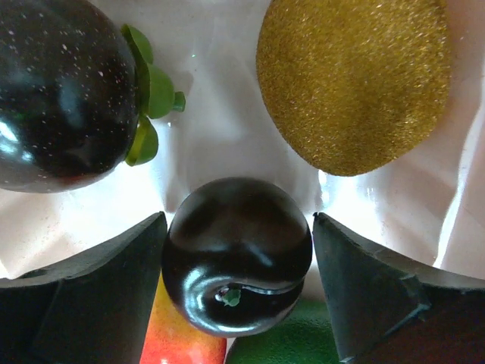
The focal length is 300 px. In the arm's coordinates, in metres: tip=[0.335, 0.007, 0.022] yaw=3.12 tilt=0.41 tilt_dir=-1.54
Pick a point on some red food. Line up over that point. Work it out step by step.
Red food: pixel (174, 341)
Going straight down, the gripper lands at: (238, 216)
Error right in the image ≈ -0.029 m
Error up in the image ≈ -0.048 m
Image right, in the arm's axes = (cos(yaw), sin(yaw)) = (cos(3.12), sin(3.12)) = (-1.000, 0.022)
Image up, in the arm's axes = (-sin(yaw), cos(yaw)) = (-0.022, -1.000)
Move = error right · image right + error up · image up = -0.029 · (-1.000, 0.022) + (-0.048) · (-0.022, -1.000) = (0.030, 0.047) m
New position = tip + move = (0.335, 0.007) + (0.030, 0.047) = (0.365, 0.054) m
Length of the move = √(0.030² + 0.047²) = 0.056 m
Lined up to begin with (within 0.02 m)? 0.056 ≥ 0.02, so no
